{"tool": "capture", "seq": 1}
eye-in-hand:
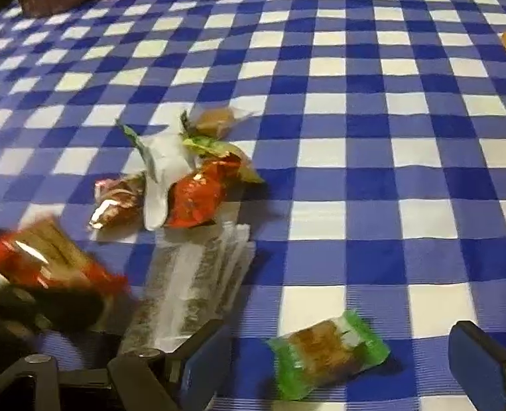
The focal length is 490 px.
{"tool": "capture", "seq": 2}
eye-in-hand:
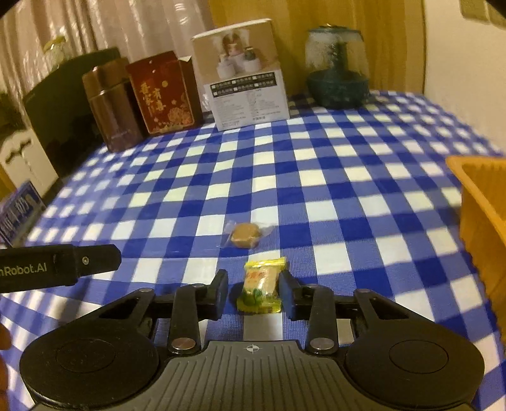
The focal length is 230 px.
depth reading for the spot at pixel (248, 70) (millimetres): 324
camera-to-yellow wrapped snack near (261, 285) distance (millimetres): 147
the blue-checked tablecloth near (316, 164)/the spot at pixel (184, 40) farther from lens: spot at pixel (184, 40)
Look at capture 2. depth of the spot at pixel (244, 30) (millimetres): 277
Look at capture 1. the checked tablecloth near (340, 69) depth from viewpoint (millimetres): 358
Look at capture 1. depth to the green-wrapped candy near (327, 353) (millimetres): 175
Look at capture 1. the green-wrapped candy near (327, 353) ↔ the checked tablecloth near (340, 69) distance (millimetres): 243
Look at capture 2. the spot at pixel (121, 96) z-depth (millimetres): 372
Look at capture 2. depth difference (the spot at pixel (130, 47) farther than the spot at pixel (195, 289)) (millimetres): 879
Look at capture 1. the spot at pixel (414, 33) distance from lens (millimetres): 394
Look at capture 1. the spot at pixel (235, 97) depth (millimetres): 345
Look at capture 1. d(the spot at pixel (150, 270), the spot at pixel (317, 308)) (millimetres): 75
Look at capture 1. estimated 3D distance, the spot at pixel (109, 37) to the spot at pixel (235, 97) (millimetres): 203
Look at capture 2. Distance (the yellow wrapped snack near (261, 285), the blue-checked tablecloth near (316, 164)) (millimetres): 179
